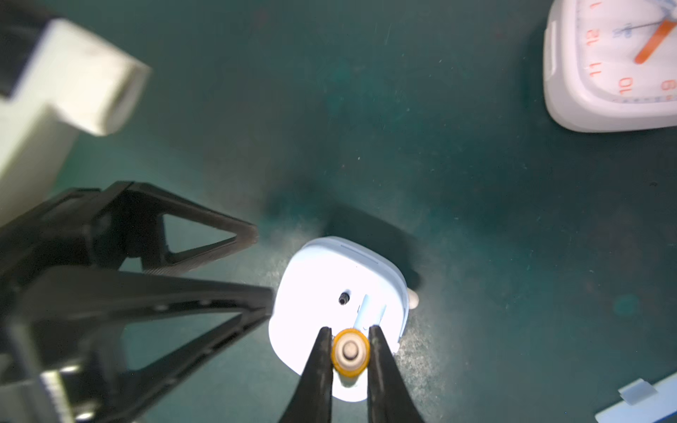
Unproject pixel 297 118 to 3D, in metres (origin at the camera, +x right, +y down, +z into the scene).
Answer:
(-0.042, -0.075, 0.215)

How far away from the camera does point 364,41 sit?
199mm

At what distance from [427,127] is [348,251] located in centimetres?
10.8

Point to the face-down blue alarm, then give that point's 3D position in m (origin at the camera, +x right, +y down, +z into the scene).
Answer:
(322,282), at (-0.015, 0.050, 0.168)

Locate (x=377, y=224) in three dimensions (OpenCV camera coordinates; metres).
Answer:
(0.028, 0.013, 0.195)

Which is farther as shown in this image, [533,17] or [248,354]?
[248,354]

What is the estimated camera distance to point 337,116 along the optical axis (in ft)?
0.672

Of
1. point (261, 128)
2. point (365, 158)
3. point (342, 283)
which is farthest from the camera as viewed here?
point (261, 128)

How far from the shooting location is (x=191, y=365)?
10.0 cm

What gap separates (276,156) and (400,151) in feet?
0.367

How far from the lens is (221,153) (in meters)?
0.238

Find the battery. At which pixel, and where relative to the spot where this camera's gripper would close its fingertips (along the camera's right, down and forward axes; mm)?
(351, 353), offset (2, -4, -14)

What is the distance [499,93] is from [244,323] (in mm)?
215

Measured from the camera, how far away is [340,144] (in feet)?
0.670

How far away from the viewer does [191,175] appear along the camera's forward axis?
0.248m

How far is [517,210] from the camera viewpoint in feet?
0.554

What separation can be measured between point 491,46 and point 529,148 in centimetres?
7.6

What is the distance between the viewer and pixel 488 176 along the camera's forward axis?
174 millimetres

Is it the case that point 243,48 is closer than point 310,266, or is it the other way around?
point 310,266
